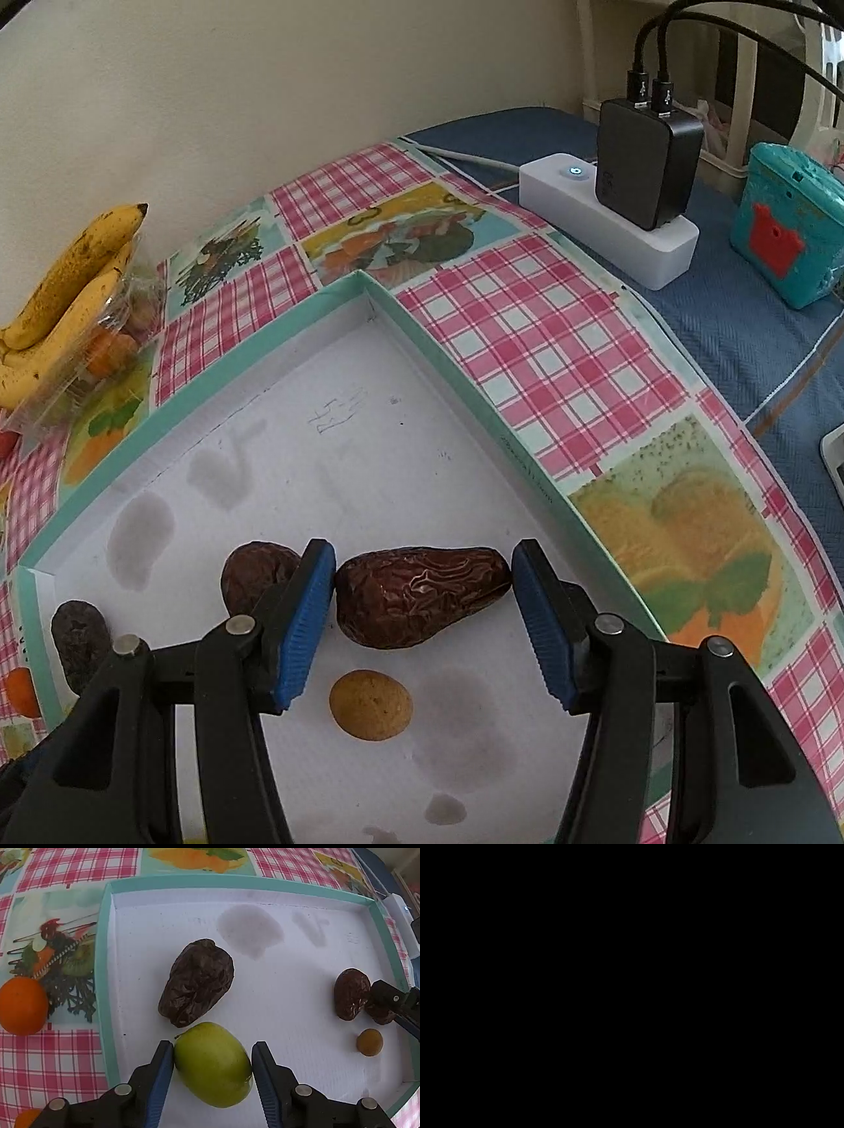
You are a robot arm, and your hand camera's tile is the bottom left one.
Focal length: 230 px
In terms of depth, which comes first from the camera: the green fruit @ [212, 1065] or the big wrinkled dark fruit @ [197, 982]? green fruit
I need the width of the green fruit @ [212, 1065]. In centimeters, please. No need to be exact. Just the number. 4
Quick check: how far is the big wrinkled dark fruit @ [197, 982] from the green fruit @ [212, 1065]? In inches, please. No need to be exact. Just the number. 2
